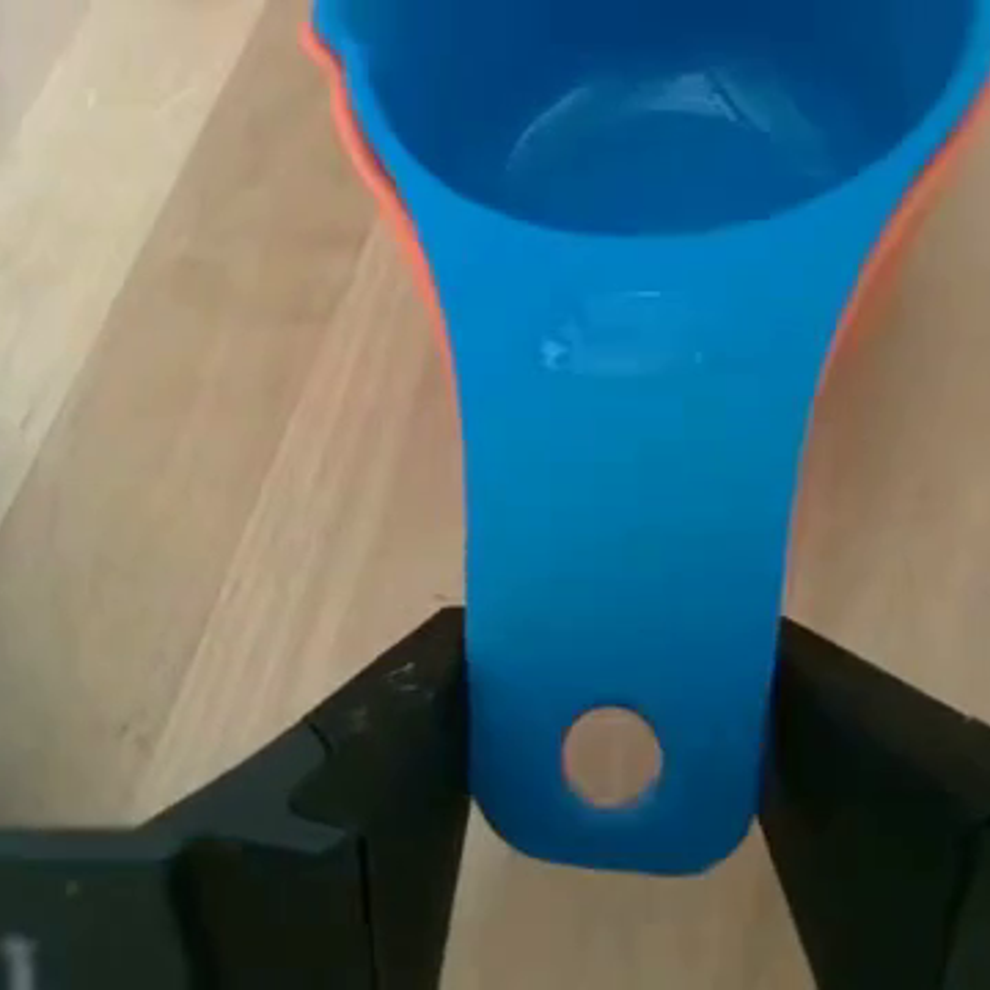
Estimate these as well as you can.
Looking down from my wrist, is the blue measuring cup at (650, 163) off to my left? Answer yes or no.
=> no
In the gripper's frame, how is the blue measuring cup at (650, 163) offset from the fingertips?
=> 1.3 centimeters right; 5.8 centimeters up; 6.5 centimeters forward
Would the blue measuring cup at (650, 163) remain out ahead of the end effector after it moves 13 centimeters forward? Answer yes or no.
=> no
